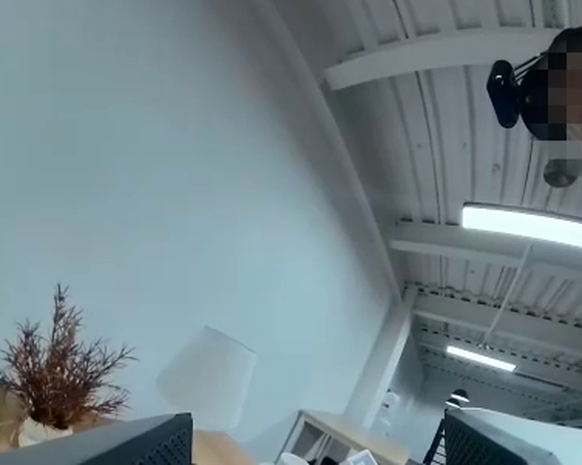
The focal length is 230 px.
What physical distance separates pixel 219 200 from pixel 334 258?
106.7 cm

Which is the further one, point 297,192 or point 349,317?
point 349,317

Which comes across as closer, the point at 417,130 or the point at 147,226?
the point at 147,226

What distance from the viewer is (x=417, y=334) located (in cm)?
374.1

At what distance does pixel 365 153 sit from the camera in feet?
6.310

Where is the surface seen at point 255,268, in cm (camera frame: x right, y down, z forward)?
(-21.1, 20.4, 136.2)

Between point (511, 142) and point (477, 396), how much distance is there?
15.097ft

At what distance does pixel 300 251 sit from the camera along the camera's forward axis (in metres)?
1.622

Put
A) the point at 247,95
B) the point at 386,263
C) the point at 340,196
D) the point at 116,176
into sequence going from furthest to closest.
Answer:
the point at 386,263, the point at 340,196, the point at 247,95, the point at 116,176

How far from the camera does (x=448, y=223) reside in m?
2.048

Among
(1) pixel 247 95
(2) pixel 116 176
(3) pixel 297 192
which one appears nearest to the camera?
(2) pixel 116 176

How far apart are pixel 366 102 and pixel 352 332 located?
6.933 feet

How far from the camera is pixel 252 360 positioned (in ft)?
1.586

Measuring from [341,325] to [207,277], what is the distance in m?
1.424

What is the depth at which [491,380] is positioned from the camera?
9.619 ft

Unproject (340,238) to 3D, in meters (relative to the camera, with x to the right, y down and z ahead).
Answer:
(0.415, 0.045, 1.959)

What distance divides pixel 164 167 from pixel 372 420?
334.9cm

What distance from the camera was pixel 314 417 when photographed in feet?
5.060

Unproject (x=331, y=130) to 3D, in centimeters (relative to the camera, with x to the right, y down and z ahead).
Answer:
(27.8, -75.1, 169.2)

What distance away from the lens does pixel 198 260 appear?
44.26 inches

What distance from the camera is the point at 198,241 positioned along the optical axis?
1.131m

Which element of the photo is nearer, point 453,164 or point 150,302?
point 150,302

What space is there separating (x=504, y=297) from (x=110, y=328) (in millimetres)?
3700
